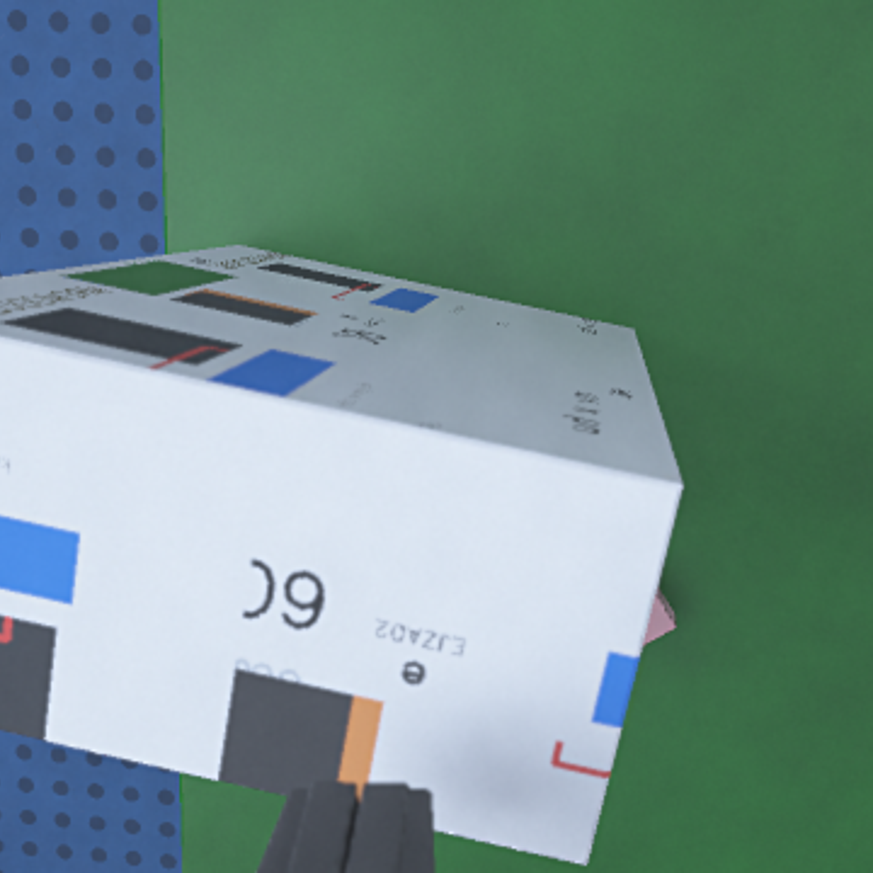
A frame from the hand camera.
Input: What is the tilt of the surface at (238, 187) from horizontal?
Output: 0°
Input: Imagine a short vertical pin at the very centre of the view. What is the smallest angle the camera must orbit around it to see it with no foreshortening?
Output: 75°
